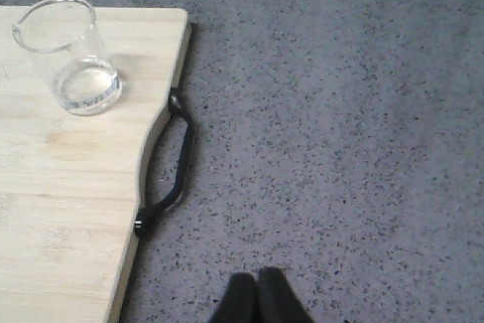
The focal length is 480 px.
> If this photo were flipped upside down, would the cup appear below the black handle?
Yes
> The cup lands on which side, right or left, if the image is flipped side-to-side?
Right
